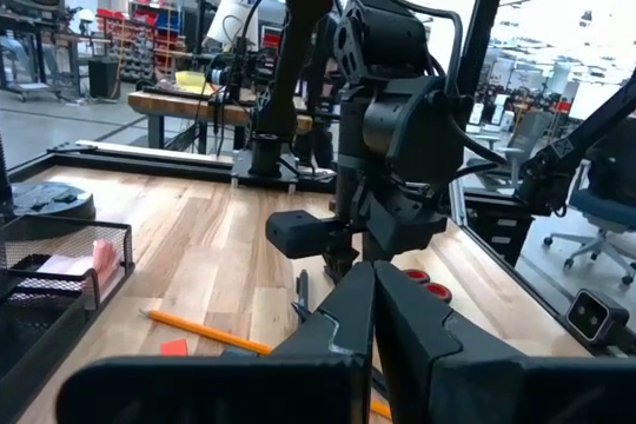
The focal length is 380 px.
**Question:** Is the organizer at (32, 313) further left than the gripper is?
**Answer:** Yes.

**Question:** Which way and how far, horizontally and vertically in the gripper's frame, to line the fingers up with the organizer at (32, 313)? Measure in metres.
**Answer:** 0.268 metres to the left, then 0.127 metres down.

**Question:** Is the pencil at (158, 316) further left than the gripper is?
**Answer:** Yes.

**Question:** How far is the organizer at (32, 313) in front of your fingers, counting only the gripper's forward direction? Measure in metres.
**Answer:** Around 0.167 metres.

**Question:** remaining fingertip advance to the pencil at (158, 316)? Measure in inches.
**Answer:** Around 7.8 inches.

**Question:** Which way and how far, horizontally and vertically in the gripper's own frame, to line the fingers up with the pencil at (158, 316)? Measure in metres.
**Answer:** 0.182 metres to the left, then 0.150 metres down.

